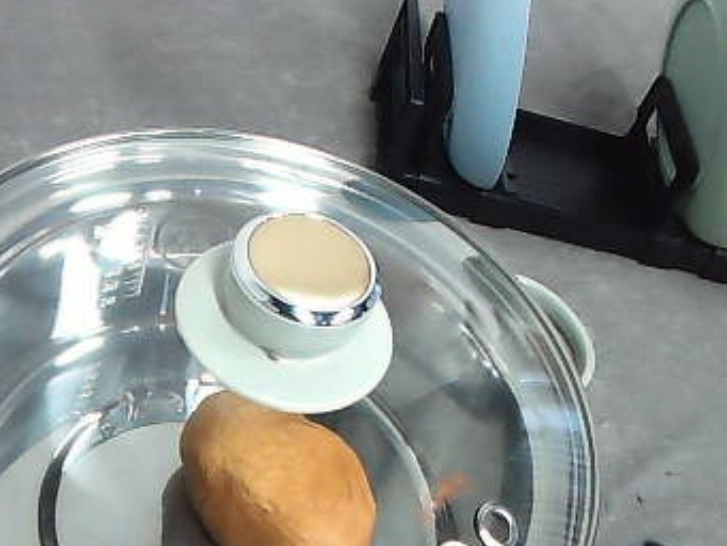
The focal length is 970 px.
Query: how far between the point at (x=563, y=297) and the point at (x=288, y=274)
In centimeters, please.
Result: 37.8
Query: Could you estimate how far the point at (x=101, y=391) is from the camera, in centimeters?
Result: 40.6
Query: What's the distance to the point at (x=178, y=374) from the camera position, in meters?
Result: 0.425
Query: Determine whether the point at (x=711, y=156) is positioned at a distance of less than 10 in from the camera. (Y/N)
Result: N
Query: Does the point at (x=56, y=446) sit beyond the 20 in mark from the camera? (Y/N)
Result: N
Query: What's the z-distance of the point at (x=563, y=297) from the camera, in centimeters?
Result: 63.0
